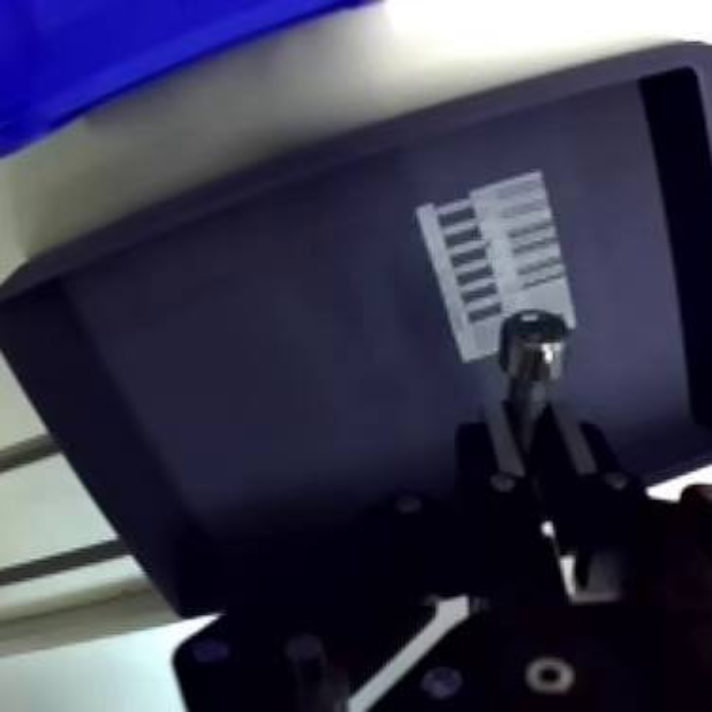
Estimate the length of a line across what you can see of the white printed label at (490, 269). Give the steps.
Actual size ≈ 3.6 cm
Edge pixels: (439, 286), (558, 249)
Apparent size = √((558 - 439)² + (286 - 249)²) = 125 px
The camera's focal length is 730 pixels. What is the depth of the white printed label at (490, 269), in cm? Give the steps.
Distance = focal length × actual size / apparent size = 730 × 3.6 / 125 = 21.0 cm
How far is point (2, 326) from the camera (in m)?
0.173
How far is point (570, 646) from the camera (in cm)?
8.5
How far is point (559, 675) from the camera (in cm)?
8.0
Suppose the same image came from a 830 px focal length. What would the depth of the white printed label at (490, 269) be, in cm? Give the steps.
Distance = focal length × actual size / apparent size = 830 × 3.6 / 125 = 23.9 cm
